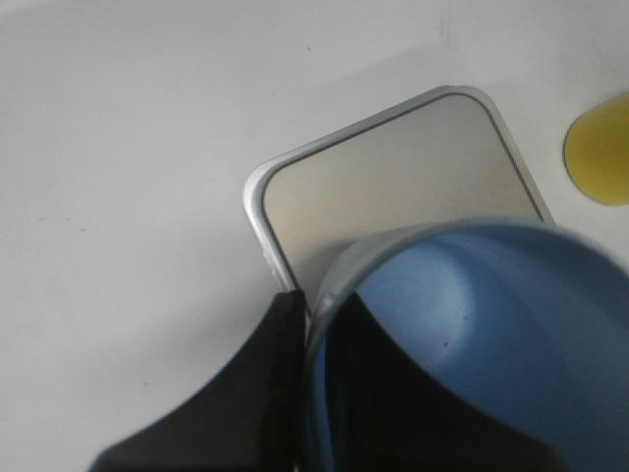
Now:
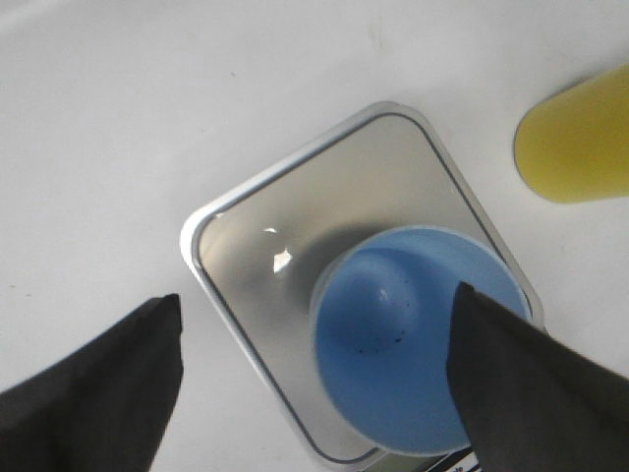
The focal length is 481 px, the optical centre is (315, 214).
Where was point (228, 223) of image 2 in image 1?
[294, 179]
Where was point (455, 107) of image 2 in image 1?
[512, 104]
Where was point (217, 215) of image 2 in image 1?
[285, 168]
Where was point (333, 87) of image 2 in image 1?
[399, 69]
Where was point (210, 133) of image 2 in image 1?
[279, 97]
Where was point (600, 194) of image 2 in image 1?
out of view
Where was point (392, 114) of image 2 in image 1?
[460, 94]
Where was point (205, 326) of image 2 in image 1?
[253, 282]
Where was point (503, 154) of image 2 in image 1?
[553, 154]
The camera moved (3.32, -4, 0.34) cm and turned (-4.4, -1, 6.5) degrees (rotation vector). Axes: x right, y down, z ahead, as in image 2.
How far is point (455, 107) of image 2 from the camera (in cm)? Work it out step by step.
In image 1: (512, 104)
Lens distortion: small
Without the rotation = (512, 104) rotated by (4.4, 1, -6.5) degrees = (510, 41)
Disparity in y = 41 - 107 = -66 px
Pixels from centre = 41 - 214 = -173 px
Depth = (focal length × move down - pixels from centre × move ahead) / disparity = (481 × (-4) - (-173) × 0.34) / (-66) = (-1924 - (-58.82)) / (-66) = -1865.18 / (-66) = 28.3 cm
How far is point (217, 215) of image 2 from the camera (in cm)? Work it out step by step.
In image 1: (285, 168)
Lens distortion: small
Without the rotation = (285, 168) rotated by (4.4, 1, -6.5) degrees = (286, 134)
Disparity in y = 134 - 215 = -81 px
Pixels from centre = 134 - 214 = -80 px
Depth = (focal length × move down - pixels from centre × move ahead) / disparity = (481 × (-4) - (-80) × 0.34) / (-81) = (-1924 - (-27.2)) / (-81) = -1896.8 / (-81) = 23.4 cm
